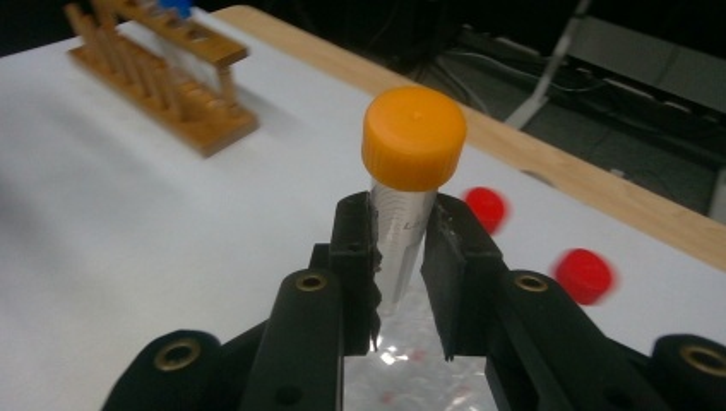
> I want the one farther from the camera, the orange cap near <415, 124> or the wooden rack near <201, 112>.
the wooden rack
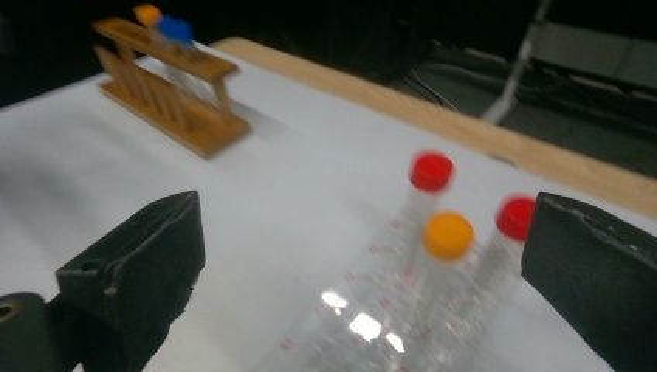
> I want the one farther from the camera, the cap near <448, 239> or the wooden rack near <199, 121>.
the wooden rack
